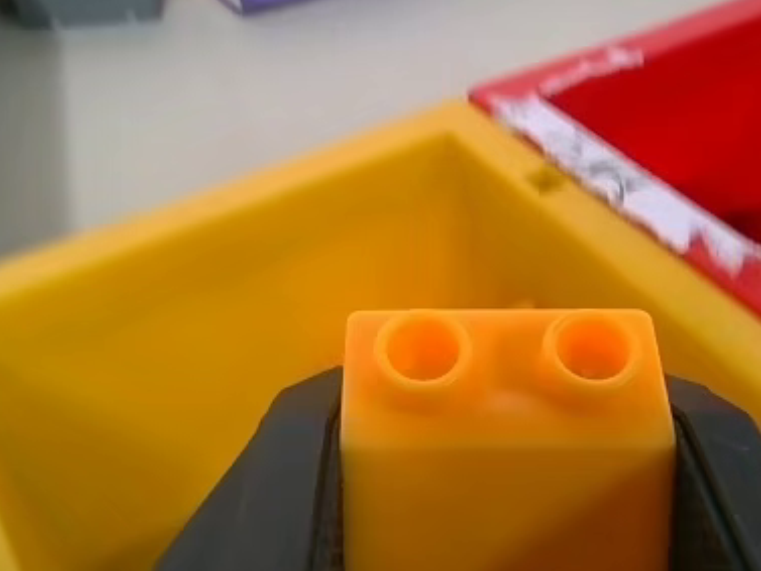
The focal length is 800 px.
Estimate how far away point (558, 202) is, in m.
0.148
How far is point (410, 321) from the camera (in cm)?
8.3
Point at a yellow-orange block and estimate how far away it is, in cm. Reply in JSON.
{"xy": [511, 432], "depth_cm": 7.7}
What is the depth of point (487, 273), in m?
0.171
